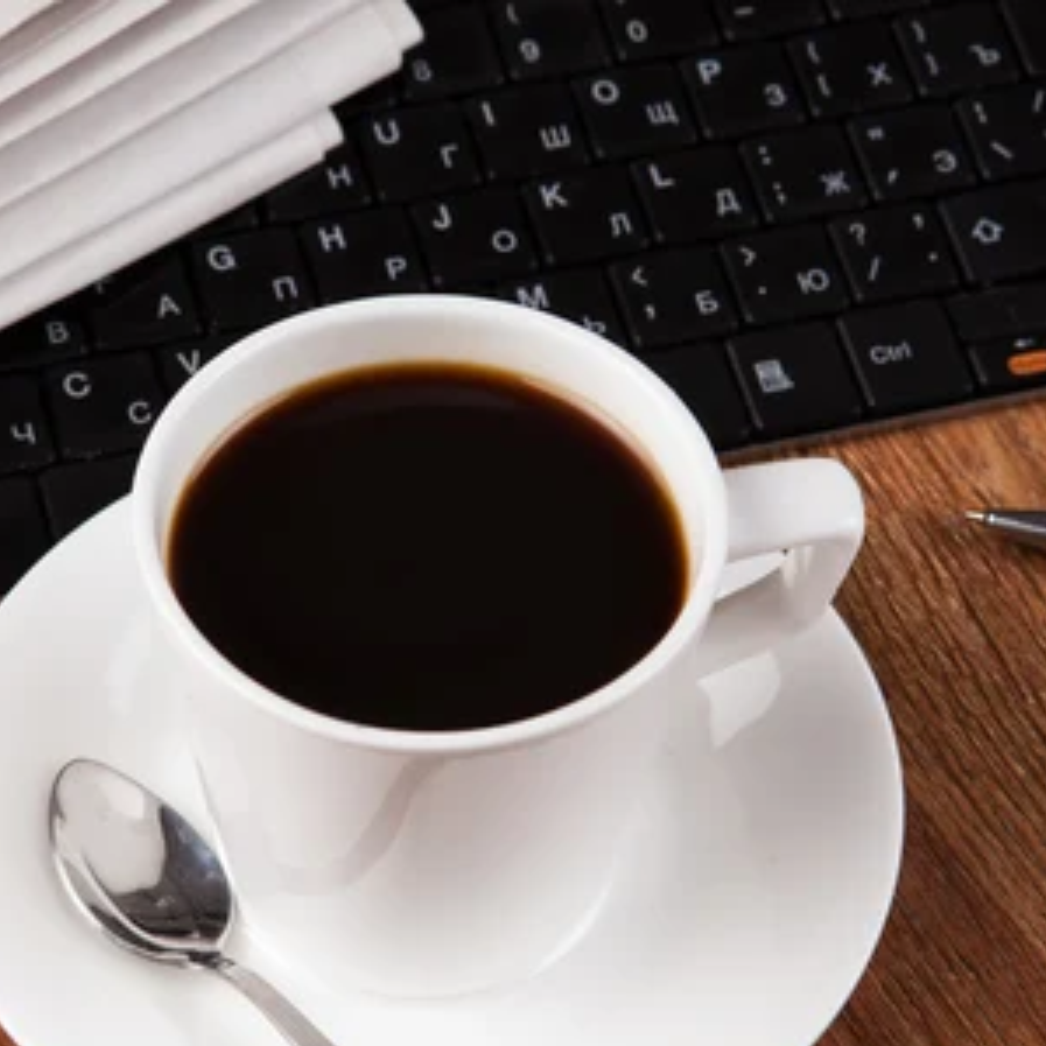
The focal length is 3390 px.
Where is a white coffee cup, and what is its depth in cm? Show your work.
Pixel: (477, 795)
Edges: (302, 970), (638, 362)
Size in the image = √((638 − 302)² + (970 − 362)²) = 695 px
Real size ≈ 9.8 cm
Depth = focal length × real size ÷ size in the image = 3390 × 9.8 ÷ 695 = 47.8 cm
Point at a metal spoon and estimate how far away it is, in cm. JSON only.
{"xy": [194, 925], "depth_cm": 49.9}
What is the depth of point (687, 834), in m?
0.51
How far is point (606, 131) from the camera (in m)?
0.60
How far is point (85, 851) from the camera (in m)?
0.50
